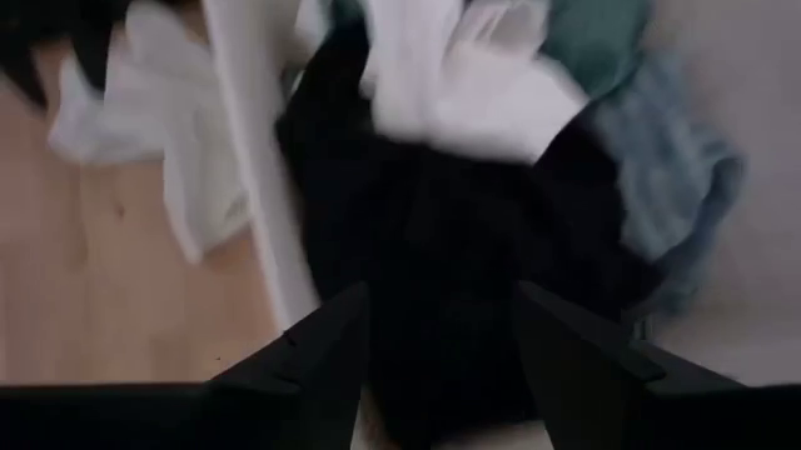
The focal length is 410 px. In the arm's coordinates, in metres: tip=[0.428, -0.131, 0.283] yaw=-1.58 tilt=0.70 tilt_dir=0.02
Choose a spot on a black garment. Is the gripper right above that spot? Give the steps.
Black garment: at (476, 251)
Spot straight below the gripper: (433, 328)
Error right in the image ≈ 0.021 m
Error up in the image ≈ 0.034 m
Image right, in the arm's axes = (cos(yaw), sin(yaw)) = (cos(-1.58), sin(-1.58)) = (-0.009, -1.000)
Image up, in the arm's axes = (-sin(yaw), cos(yaw)) = (1.000, -0.009)
Move = error right × image right + error up × image up = 0.021 × (-0.009, -1.000) + 0.034 × (1.000, -0.009) = (0.034, -0.021) m
New position = tip + move = (0.428, -0.131) + (0.034, -0.021) = (0.462, -0.152) m
Distance to move = √(0.034² + (-0.021)²) = 0.040 m
Lined up (within 0.02 m)? 0.040 ≥ 0.02, so no
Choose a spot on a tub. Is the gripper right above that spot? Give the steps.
Tub: at (257, 188)
Spot straight below the gripper: (433, 328)
Error right in the image ≈ -0.080 m
Error up in the image ≈ 0.059 m
Image right, in the arm's axes = (cos(yaw), sin(yaw)) = (cos(-1.58), sin(-1.58)) = (-0.009, -1.000)
Image up, in the arm's axes = (-sin(yaw), cos(yaw)) = (1.000, -0.009)
Move = error right × image right + error up × image up = -0.080 × (-0.009, -1.000) + 0.059 × (1.000, -0.009) = (0.060, 0.079) m
New position = tip + move = (0.428, -0.131) + (0.060, 0.079) = (0.488, -0.052) m
Distance to move = √(0.060² + 0.079²) = 0.099 m
Lined up (within 0.02 m)? 0.099 ≥ 0.02, so no
